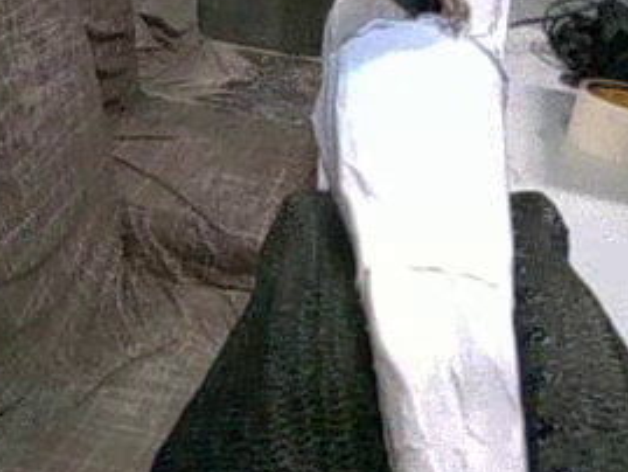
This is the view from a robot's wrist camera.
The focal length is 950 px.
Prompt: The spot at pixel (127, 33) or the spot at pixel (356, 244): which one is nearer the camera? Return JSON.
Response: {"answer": "spot at pixel (356, 244)"}

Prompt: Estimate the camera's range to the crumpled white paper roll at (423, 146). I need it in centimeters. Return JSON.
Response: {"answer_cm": 7}

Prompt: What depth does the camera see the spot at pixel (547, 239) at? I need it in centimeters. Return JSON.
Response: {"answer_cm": 8}

